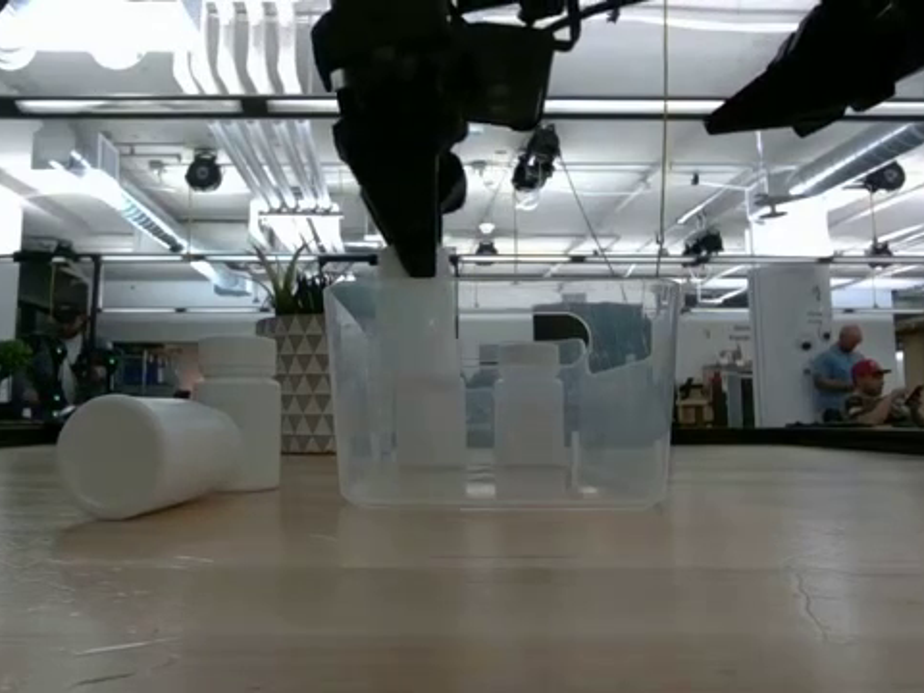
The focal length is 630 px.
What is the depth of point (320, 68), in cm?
25.5
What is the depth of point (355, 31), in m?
0.247
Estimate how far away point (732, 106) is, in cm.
39.4
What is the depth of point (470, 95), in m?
0.339
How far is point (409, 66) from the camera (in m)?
0.315
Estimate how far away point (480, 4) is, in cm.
35.7
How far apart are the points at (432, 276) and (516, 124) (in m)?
0.102
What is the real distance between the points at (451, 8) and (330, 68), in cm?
5.3
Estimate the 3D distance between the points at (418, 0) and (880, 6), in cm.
26.5
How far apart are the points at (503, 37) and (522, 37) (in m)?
0.010
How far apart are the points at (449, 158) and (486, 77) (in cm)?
7.4
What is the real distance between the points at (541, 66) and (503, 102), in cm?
3.2
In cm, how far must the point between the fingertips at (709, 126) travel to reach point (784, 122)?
4.5
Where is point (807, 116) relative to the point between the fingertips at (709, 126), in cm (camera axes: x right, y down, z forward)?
4.9, 0.2, -2.2
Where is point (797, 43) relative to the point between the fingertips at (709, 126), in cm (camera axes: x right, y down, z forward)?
3.3, -3.5, -3.8
